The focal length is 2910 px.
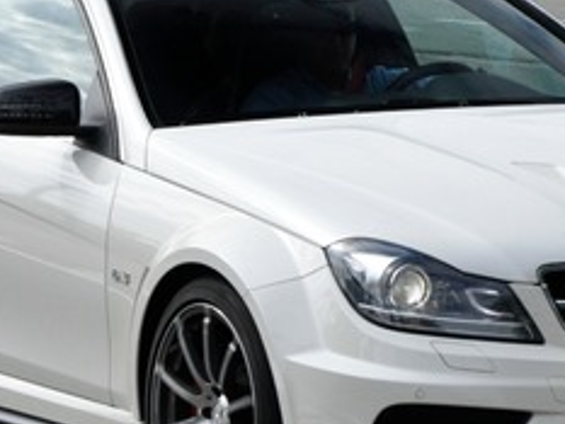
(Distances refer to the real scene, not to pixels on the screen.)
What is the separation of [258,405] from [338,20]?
1.54 metres

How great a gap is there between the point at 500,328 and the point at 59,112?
1.46 metres

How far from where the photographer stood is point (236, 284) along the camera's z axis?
20.3 ft

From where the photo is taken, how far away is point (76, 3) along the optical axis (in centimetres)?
743

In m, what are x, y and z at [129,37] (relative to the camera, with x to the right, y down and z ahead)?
(-0.38, -0.43, 7.19)

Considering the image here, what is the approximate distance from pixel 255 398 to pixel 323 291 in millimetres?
301

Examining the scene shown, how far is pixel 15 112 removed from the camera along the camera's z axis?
272 inches

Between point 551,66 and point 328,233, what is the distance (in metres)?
1.67

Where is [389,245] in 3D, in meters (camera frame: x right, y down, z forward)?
(0.22, 0.07, 6.01)

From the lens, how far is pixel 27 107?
22.7ft

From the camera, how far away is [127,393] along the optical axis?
6673 millimetres

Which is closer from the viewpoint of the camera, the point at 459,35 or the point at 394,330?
the point at 394,330

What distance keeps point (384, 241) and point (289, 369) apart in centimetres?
33

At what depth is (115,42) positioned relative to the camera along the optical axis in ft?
23.5

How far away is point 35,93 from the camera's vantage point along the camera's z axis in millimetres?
6941

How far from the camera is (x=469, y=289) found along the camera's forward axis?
5.92m

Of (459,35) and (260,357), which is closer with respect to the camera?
(260,357)

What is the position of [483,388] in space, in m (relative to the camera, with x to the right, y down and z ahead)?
(0.41, 0.36, 5.87)

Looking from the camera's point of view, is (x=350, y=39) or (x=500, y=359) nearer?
(x=500, y=359)

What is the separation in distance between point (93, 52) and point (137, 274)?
87 cm

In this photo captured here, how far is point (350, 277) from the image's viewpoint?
5.99m
